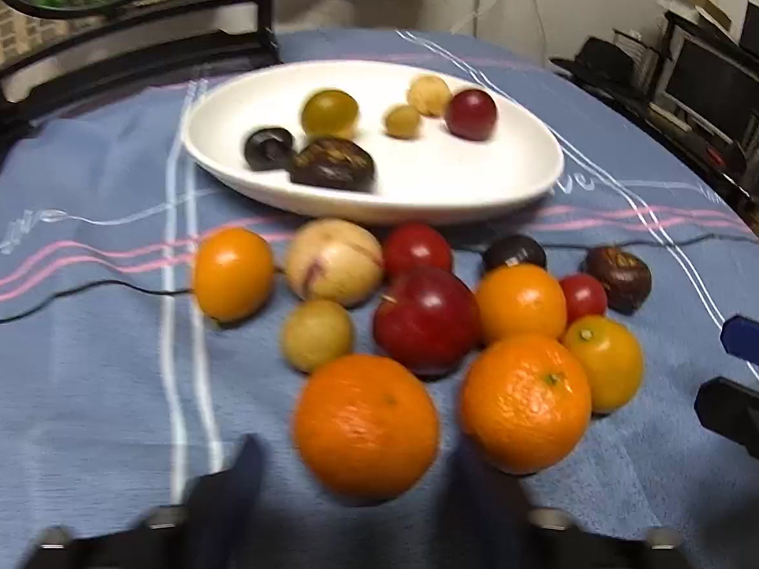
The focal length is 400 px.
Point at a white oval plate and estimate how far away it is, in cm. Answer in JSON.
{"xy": [438, 177], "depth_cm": 23.1}
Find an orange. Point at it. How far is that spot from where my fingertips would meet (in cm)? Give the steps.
Where the fingertips would meet: at (354, 442), depth ≈ 13.1 cm
Orange: at (365, 425), depth ≈ 10.2 cm
Forward = object depth - fingertip depth = 10.2 - 13.1 = -2.9 cm
Right of the fingertips ≈ 0.3 cm
Down from the fingertips ≈ -1.2 cm
Straight-line distance = √(forward² + right² + down²) = √((-2.9)² + 0.3² + (-1.2)²) = 3.2 cm
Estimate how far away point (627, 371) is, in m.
0.12
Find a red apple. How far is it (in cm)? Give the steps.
Pixel: (427, 317)
Opposite edges: (390, 284), (463, 356)
Apparent size = √((463 - 390)² + (356 - 284)²) = 103 px
Physical size ≈ 3.6 cm
Depth = focal length × physical size / apparent size = 400 × 3.6 / 103 = 14.0 cm
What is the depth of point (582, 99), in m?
0.38
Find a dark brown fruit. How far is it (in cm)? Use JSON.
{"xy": [624, 276], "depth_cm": 16.6}
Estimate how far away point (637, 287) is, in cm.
16.4
